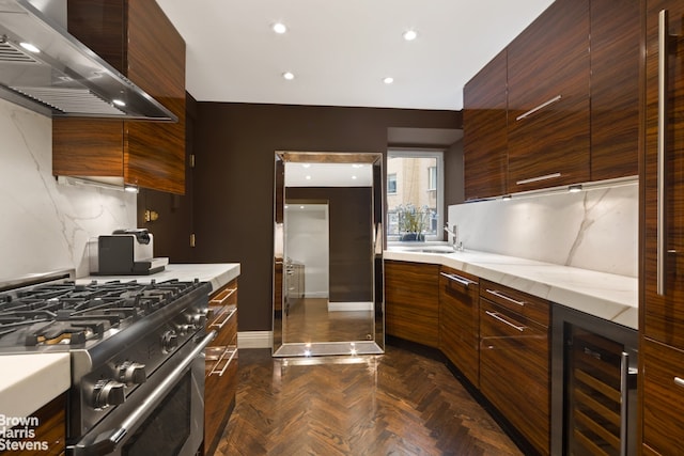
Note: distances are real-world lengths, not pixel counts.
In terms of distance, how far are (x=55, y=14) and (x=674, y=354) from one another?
7.81 feet

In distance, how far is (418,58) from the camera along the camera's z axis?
2.46 m

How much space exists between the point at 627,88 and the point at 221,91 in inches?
116

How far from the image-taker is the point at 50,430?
67cm

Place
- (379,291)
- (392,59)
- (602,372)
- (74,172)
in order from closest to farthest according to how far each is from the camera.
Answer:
1. (602,372)
2. (74,172)
3. (392,59)
4. (379,291)

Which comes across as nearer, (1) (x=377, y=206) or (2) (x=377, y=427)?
(2) (x=377, y=427)

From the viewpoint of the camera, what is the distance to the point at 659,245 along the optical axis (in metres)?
0.93

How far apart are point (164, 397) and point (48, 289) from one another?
0.74 meters

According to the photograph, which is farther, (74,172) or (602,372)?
(74,172)

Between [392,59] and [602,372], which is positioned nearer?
[602,372]

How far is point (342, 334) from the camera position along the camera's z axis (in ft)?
11.4

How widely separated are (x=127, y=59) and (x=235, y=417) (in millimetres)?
2106

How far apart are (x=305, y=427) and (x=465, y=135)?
2.58 m

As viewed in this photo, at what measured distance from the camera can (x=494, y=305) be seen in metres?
2.01

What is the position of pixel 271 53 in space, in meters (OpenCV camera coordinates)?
(-0.51, -1.26, 2.39)

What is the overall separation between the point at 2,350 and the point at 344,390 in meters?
2.13

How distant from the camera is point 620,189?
73.8 inches

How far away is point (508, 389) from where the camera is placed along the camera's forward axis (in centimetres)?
185

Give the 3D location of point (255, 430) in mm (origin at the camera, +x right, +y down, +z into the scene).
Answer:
(-517, 1219, 1981)

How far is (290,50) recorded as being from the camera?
2348 millimetres

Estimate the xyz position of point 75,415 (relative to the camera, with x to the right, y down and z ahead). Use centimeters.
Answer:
(-58, 41, 72)

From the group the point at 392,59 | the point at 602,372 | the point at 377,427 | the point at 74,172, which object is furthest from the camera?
the point at 392,59

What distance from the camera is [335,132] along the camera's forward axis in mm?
3414
